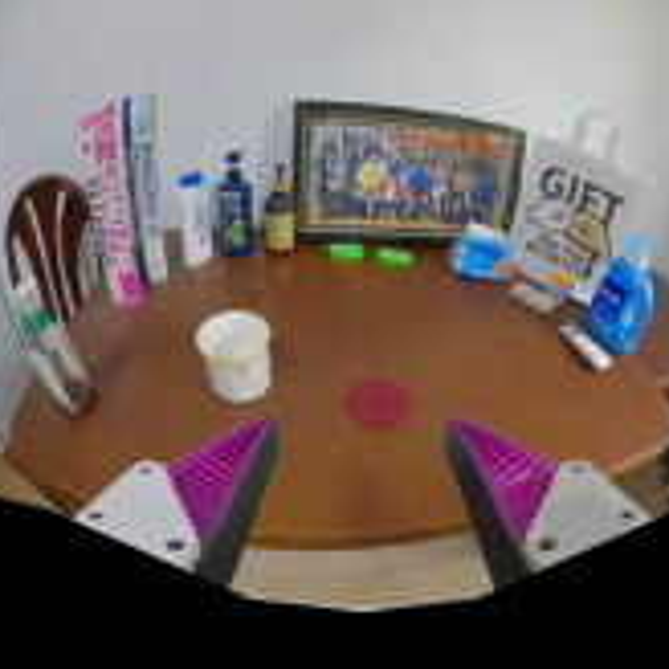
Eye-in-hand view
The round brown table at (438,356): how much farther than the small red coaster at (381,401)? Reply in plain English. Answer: It's 7.8 cm deeper.
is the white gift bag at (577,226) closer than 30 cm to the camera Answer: Nope.
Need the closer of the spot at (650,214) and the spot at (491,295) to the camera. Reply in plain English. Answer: The spot at (491,295), I think.
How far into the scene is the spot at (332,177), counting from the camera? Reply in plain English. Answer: It's roughly 79.0 cm from the lens.
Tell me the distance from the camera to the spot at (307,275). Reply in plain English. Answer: It's about 74.2 cm away.
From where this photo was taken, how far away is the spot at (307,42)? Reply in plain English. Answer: Maybe 62.5 cm.
